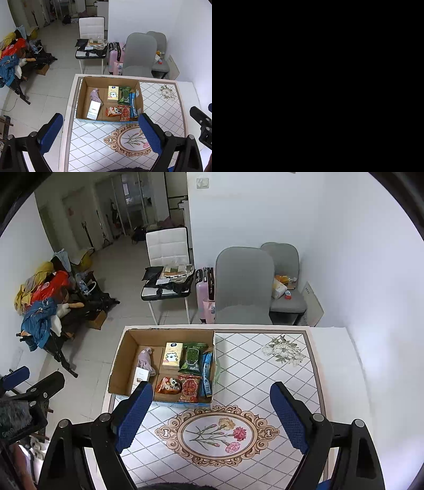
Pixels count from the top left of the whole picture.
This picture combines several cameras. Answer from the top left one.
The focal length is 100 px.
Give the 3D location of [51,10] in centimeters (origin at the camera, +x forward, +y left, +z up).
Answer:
(291.7, 250.0, 363.1)

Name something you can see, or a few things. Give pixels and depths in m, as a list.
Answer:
- white pack [94,110]: 0.513 m
- yellow tissue pack [112,93]: 0.567 m
- open cardboard box [84,92]: 0.569 m
- table [161,112]: 0.557 m
- purple cloth [95,96]: 0.551 m
- white chair [92,28]: 1.265 m

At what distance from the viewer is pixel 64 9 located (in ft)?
9.406

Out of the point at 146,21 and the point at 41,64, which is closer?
the point at 146,21

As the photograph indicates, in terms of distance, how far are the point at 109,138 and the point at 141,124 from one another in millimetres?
446

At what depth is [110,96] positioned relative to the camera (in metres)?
0.557

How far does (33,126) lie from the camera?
1056mm

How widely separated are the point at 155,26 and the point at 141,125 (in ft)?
4.815

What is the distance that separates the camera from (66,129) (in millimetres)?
487

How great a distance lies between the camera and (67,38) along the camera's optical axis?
90.92 inches

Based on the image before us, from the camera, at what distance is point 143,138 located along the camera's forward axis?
1.548ft

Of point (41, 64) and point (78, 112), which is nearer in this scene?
point (78, 112)

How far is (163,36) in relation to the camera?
3.672ft

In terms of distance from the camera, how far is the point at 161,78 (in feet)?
4.600

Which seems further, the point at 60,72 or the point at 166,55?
the point at 60,72

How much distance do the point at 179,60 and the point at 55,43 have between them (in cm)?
275.7

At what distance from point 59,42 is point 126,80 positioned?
242.2cm

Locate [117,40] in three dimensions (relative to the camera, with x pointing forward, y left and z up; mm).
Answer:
(1361, -184, 706)
